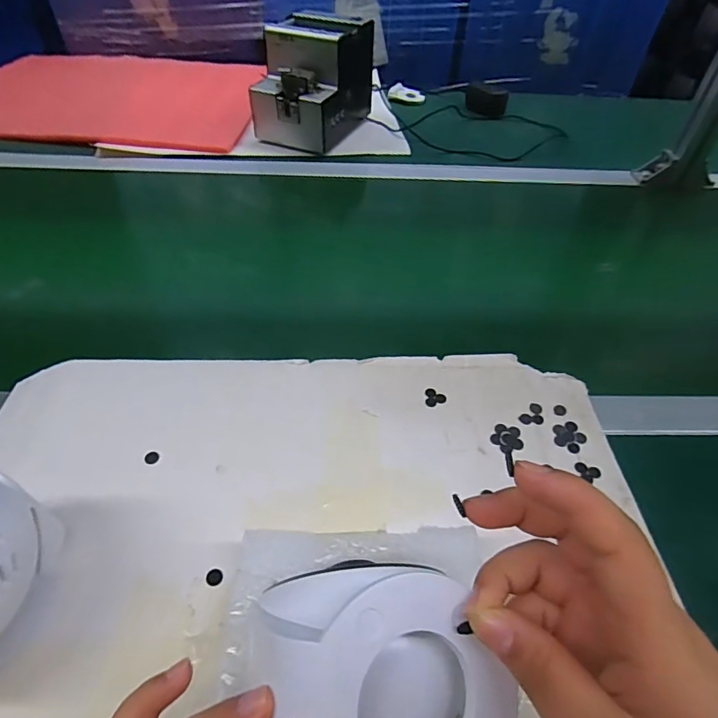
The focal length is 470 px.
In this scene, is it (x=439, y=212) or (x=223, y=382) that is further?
(x=439, y=212)

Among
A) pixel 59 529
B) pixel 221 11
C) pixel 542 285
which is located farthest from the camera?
pixel 542 285

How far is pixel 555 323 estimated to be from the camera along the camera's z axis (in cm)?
114.9

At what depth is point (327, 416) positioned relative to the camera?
393 mm

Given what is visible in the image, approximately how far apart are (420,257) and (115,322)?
906 millimetres

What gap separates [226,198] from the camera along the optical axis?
4.273 ft

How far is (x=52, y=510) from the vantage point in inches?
12.58

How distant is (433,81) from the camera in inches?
41.12

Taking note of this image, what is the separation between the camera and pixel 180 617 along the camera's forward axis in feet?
0.94

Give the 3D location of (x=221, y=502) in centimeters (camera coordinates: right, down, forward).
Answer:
(-10.0, 10.3, 33.6)

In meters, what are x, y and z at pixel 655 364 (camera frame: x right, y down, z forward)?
(1.055, 0.019, 1.661)

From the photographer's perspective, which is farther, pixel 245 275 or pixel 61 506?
pixel 245 275

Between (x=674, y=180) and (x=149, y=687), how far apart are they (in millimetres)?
880

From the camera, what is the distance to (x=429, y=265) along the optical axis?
1.32 metres

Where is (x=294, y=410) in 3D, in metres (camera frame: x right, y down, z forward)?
(-0.055, 0.044, 0.396)

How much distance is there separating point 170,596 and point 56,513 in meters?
0.10

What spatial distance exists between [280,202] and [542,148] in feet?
2.45

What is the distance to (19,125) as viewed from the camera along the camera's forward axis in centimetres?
72.3

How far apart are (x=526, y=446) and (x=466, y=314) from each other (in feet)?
3.20

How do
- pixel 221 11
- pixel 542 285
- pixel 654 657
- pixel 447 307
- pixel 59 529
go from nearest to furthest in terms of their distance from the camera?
pixel 654 657
pixel 59 529
pixel 221 11
pixel 542 285
pixel 447 307

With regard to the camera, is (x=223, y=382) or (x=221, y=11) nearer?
(x=223, y=382)

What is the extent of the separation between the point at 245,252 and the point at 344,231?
30.3 centimetres

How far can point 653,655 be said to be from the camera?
135 millimetres
